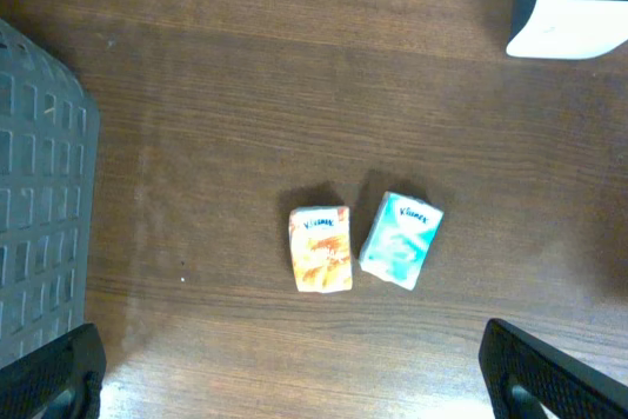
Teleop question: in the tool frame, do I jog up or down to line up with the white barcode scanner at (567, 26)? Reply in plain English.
To aim directly at the white barcode scanner at (567, 26), the end effector must shift, in its own frame, up.
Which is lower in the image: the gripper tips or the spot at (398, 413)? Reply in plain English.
The spot at (398, 413) is lower in the image.
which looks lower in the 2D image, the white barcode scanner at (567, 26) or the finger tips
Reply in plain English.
The finger tips are lower in the 2D image.
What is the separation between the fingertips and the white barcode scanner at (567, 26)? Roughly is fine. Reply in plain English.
The white barcode scanner at (567, 26) sits 35 centimetres from the gripper's fingertips.
